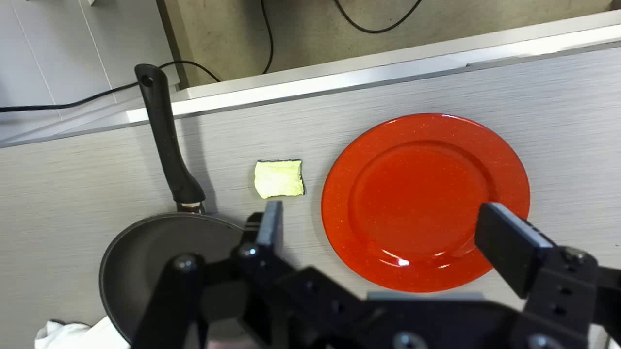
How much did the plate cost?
The photo can't show what the plate cost, so I can't tell.
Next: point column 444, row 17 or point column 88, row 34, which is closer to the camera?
Pretty sure it's point column 88, row 34.
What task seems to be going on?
A robot gripper seems to be handling or moving kitchen items on a counter.
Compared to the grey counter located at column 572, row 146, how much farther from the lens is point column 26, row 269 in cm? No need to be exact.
Looks like 21 cm.
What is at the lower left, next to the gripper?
It is a black frying pan with a long handle.
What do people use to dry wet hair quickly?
A hair dryer
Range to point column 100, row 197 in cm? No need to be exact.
55 cm or so.
